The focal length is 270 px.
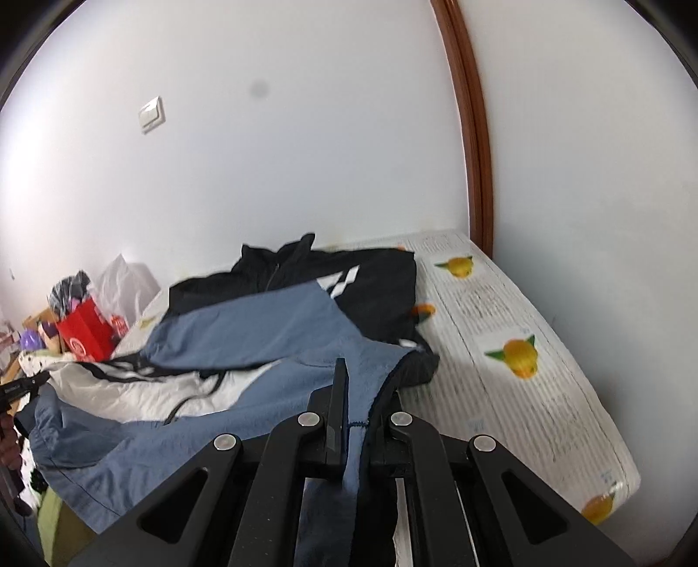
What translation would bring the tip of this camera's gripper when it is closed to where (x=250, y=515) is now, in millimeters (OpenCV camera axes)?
(-23, 11, -89)

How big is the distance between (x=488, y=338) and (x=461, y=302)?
8.5 cm

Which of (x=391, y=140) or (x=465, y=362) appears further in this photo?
(x=391, y=140)

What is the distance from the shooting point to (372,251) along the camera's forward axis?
0.549 m

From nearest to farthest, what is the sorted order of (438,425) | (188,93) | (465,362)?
(438,425)
(465,362)
(188,93)

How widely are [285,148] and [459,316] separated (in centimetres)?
50.3

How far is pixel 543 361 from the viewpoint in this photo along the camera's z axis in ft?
0.844

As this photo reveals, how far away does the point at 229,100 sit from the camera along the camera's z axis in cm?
46.0

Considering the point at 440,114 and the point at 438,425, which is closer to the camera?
the point at 438,425

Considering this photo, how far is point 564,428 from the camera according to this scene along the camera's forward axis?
0.598 feet

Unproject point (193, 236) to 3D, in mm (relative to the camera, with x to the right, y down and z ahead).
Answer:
(-447, -164, 648)

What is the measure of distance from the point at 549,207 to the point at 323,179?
471mm

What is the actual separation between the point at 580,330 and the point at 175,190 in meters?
0.943

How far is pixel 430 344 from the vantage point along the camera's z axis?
330 millimetres

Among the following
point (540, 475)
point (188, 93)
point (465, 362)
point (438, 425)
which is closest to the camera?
point (540, 475)

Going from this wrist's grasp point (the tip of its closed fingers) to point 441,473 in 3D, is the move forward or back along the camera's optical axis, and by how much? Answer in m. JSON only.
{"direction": "back", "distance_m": 0.075}

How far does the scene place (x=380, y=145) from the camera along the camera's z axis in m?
0.529

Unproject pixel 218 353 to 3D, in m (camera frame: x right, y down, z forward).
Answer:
(-0.216, 0.093, 0.386)

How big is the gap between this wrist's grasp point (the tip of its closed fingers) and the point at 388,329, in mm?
229

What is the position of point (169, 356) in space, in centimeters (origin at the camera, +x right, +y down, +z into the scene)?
(-33.0, 11.1, 39.3)

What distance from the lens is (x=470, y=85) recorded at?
1.317ft

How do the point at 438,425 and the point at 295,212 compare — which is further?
the point at 295,212

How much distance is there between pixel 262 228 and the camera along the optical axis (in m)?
0.640

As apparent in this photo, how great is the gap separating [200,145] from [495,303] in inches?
28.45

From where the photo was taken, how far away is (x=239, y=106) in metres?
0.470

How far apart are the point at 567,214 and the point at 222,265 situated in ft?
2.636

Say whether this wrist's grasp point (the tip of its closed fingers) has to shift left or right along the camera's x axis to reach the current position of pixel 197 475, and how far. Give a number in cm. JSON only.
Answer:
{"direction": "left", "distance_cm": 4.3}
